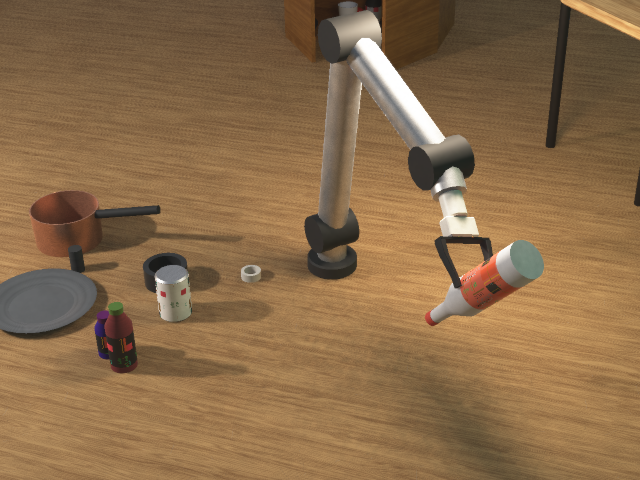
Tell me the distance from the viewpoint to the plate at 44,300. The camera is 2.39 m from the plate at 44,300.
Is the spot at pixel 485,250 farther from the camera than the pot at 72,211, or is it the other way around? I think the pot at 72,211.
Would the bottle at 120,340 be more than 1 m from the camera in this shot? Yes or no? yes
